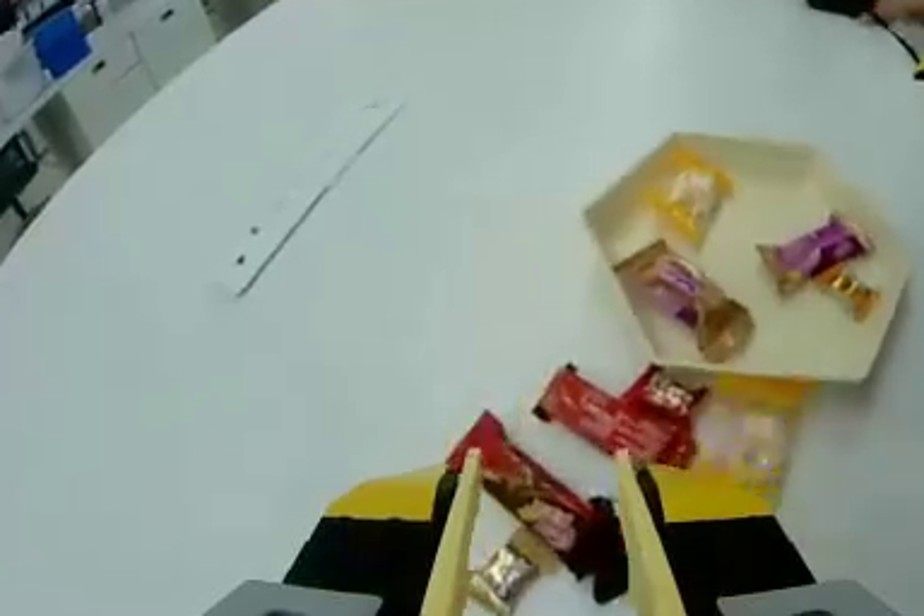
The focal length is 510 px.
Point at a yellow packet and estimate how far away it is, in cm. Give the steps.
Location: (691, 188)
Edge pixels: (660, 179), (715, 210)
Size in pixels = sqrt((715 - 660)^2 + (210 - 179)^2) = 63 px
Real size: about 4.5 cm
Distance = focal length * real size / size in pixels = 510 * 4.5 / 63 = 36.4 cm
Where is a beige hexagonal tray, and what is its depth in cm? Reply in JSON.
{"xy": [788, 188], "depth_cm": 35.5}
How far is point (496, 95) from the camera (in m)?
0.49
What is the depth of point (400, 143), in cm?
46.0
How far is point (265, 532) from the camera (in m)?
0.23
